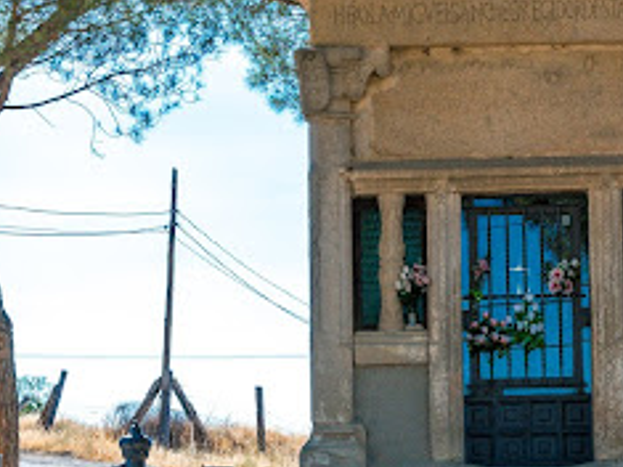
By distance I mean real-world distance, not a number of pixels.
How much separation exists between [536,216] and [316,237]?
172 cm

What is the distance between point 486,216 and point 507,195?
229 millimetres

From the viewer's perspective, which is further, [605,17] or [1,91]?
[1,91]

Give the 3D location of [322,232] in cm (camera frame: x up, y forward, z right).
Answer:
(1, 1469, 8)

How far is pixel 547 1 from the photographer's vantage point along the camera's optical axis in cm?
1458

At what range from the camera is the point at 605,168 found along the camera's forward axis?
1451 centimetres

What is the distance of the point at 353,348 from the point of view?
1465cm

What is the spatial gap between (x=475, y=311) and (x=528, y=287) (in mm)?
443

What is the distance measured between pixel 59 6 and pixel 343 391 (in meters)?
7.39

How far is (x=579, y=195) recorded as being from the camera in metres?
14.9

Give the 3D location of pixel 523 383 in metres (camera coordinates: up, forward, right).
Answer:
(-1.14, 15.02, 1.61)

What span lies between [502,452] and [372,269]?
1695mm

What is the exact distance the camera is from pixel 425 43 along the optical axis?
48.1 ft

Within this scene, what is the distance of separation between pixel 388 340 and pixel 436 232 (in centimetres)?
88

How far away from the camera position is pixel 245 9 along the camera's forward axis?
23.9m

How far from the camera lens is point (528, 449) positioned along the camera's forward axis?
14.9 m

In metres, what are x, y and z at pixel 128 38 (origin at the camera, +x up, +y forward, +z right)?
(2.15, 22.05, -2.01)

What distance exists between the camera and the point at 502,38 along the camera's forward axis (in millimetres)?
14600

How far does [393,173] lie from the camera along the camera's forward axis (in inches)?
577
